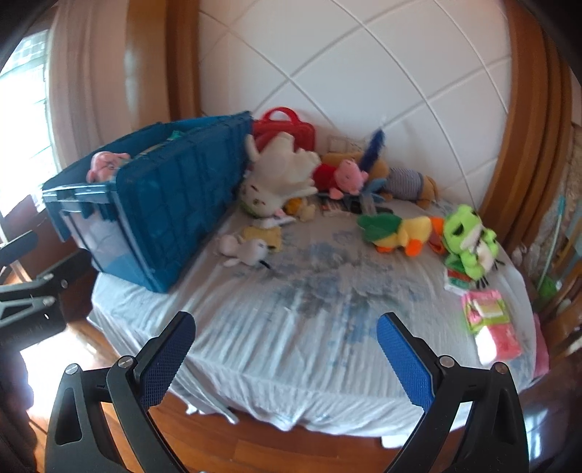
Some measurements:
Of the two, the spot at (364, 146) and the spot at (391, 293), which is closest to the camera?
The spot at (391, 293).
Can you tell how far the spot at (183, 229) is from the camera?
41.2cm.
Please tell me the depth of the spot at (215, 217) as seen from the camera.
54.3cm.
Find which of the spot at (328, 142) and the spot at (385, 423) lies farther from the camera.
The spot at (328, 142).
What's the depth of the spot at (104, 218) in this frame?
28.0cm.
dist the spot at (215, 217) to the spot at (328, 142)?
66.7cm.
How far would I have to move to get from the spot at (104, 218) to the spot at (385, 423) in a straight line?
74.5cm.
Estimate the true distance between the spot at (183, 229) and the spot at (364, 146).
83.9cm.
